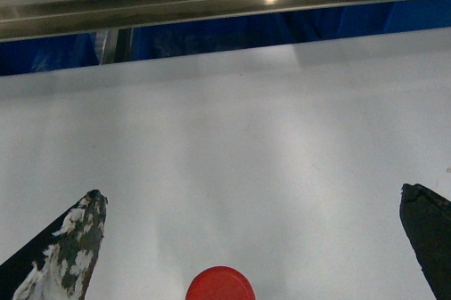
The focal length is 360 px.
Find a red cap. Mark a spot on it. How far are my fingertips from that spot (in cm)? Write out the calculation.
Where the fingertips would meet: at (255, 201), depth ≈ 10.0 cm
Red cap: at (221, 297), depth ≈ 19.0 cm
Ahead = object depth − fingertip depth = 19.0 − 10.0 = 9.0 cm
Right of the fingertips ≈ -1.0 cm
Down from the fingertips ≈ 7.2 cm
Distance = √(ahead² + right² + down²) = √(9.0² + (-1.0)² + 7.2²) = 11.6 cm
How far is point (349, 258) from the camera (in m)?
0.27
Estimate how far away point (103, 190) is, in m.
0.31
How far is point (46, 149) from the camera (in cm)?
33.2
